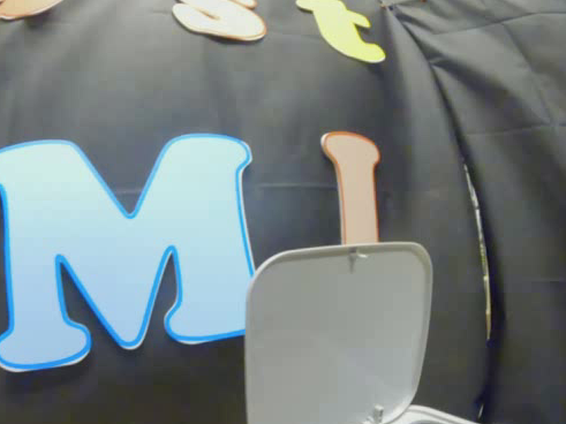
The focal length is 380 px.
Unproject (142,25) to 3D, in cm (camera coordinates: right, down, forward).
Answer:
(-25.2, -44.7, 62.1)

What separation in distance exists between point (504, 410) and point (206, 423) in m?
0.795

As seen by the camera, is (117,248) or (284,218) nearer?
(117,248)

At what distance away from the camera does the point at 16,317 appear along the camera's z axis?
1.120ft

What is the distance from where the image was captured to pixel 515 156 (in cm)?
83.4

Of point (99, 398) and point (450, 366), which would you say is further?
point (450, 366)

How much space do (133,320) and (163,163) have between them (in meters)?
0.258

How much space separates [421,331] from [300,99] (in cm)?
56.8

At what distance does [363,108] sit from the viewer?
0.840m

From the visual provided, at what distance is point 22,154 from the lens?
407mm

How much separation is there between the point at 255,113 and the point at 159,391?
1.785 feet

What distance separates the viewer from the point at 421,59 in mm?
1047

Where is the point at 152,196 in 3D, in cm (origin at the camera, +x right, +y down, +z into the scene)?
(-17.7, -2.9, 48.8)

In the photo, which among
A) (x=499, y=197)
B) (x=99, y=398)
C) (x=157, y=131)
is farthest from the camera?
(x=499, y=197)

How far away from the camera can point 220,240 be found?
515 millimetres

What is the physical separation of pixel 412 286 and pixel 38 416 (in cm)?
48.0

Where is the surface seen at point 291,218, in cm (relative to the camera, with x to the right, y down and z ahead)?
(1.3, 1.1, 60.5)

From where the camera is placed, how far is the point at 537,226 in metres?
0.768

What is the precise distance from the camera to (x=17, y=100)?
17.12 inches

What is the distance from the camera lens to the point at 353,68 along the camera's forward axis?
89.1 centimetres

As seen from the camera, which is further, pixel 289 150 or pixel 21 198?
pixel 289 150

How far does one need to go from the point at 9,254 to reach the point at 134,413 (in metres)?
0.291

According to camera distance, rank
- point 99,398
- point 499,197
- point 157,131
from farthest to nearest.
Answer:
point 499,197
point 157,131
point 99,398
